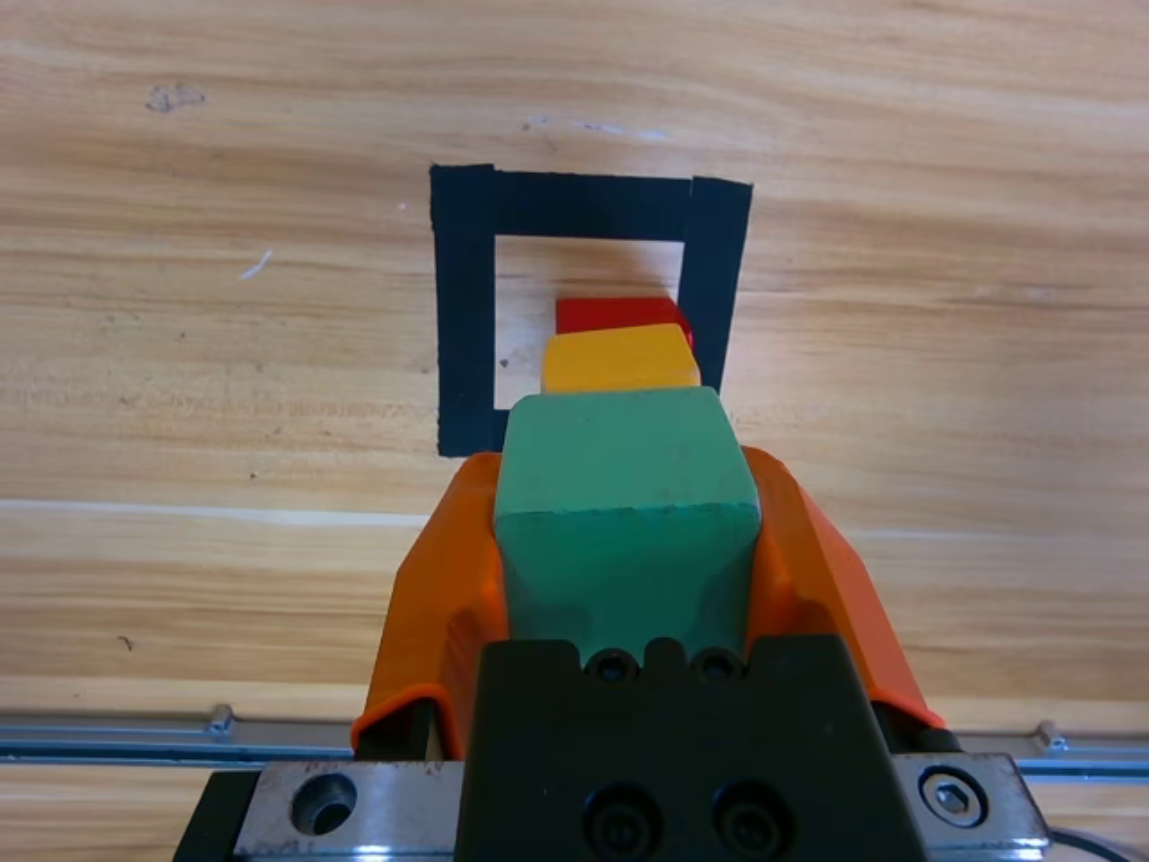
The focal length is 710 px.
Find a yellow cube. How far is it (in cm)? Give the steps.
Position in the image: (636, 358)
Edges: (545, 362), (692, 354)
Apparent size = √((692 - 545)² + (362 - 354)²) = 147 px
Real size ≈ 3.6 cm
Distance = focal length · real size / apparent size = 710 · 3.6 / 147 = 17.4 cm
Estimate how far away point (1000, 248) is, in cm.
23.6
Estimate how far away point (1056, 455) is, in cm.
27.2
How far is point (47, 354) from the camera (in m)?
0.24
